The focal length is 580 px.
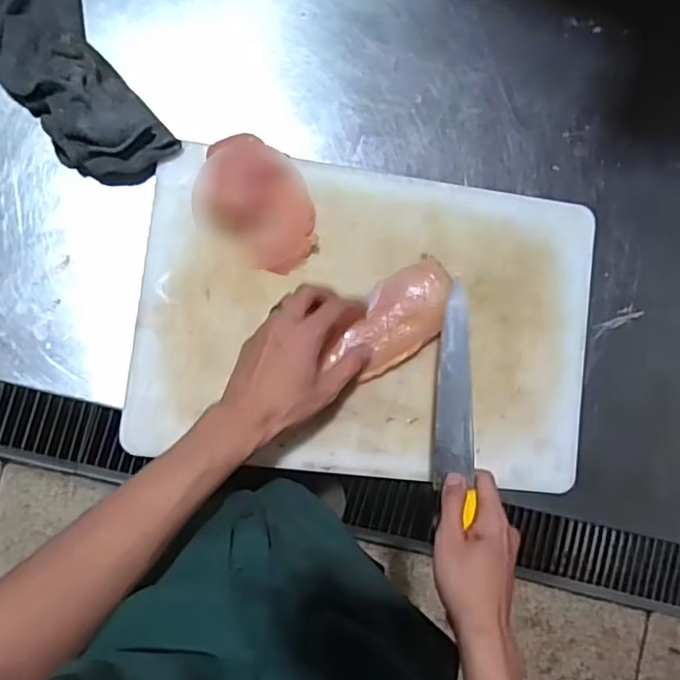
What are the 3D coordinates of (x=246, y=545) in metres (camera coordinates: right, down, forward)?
(-0.071, 0.156, 0.443)

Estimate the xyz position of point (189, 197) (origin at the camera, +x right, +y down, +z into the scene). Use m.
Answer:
(-0.140, -0.133, 0.545)

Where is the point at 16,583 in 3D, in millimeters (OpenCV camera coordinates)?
(-185, 139, 335)

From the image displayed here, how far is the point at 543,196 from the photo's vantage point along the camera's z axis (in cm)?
62.6

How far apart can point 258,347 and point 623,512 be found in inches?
17.07

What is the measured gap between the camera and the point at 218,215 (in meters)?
0.543

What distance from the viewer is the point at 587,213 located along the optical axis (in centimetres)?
60.8

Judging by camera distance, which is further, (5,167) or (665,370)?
(665,370)

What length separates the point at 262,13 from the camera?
0.595 m

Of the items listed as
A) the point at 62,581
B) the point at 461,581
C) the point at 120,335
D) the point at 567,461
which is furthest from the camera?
the point at 567,461

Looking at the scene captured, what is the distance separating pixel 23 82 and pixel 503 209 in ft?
1.563

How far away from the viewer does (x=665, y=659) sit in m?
1.536

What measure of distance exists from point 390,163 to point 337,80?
0.336 feet

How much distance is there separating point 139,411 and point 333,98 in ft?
1.194

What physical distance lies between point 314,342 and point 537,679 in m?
1.394

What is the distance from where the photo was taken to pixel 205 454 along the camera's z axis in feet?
1.395

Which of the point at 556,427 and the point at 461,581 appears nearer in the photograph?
the point at 461,581

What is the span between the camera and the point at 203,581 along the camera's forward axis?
0.407 m

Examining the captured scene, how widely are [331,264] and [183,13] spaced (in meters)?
0.292

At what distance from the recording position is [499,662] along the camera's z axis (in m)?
0.431

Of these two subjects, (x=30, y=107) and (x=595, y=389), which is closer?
(x=30, y=107)

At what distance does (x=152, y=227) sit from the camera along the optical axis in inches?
21.48

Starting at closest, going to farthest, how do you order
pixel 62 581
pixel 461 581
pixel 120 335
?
pixel 62 581, pixel 461 581, pixel 120 335
